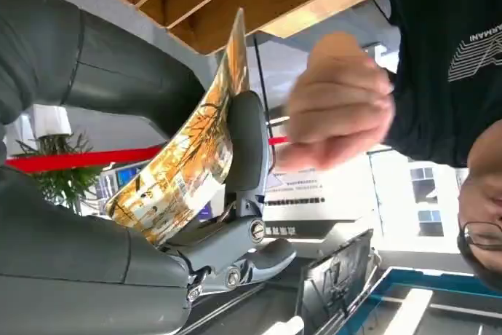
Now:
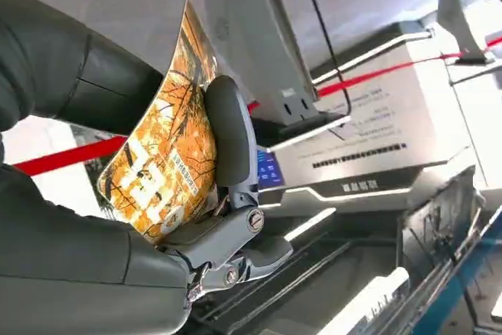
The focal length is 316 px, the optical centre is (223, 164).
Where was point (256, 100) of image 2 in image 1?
hidden
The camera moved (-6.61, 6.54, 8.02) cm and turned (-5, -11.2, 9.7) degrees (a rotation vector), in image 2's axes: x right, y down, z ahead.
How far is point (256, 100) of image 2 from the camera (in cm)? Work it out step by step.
Match in image 1: hidden, so can't triangulate
Depth ≈ 130.6 cm
